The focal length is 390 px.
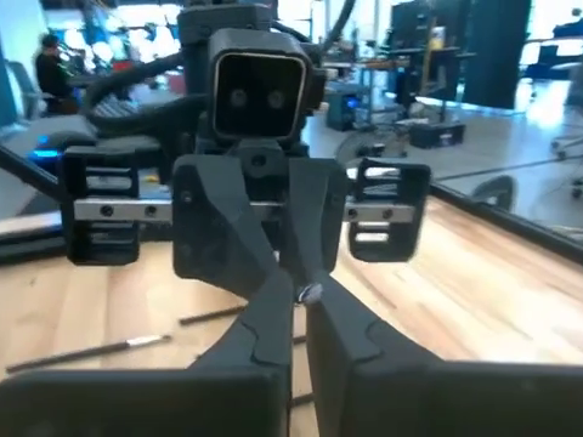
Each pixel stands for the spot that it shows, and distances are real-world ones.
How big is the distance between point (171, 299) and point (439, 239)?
35.3 cm

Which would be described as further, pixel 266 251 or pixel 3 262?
pixel 3 262

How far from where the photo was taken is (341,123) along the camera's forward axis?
469.0cm

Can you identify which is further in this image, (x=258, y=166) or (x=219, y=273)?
(x=258, y=166)

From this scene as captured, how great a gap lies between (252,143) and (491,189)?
0.531 m

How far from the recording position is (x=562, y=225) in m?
2.468

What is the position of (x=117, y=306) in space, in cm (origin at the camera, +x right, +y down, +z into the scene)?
(-18.6, 9.4, 40.5)

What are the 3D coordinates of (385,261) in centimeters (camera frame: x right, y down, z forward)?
(5.3, 2.5, 23.1)

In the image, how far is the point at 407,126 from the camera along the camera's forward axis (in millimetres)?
4169

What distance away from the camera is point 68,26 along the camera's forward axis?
405.8cm

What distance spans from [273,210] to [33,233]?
0.488 metres

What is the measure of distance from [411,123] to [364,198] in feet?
13.905

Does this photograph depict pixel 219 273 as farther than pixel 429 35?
No

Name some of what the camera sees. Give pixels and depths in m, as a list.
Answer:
- silver ferrule (304, 295): 0.091 m

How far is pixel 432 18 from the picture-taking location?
4252 millimetres

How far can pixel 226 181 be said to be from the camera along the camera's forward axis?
0.168m

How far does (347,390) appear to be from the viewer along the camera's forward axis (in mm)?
65

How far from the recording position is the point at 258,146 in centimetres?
20.3
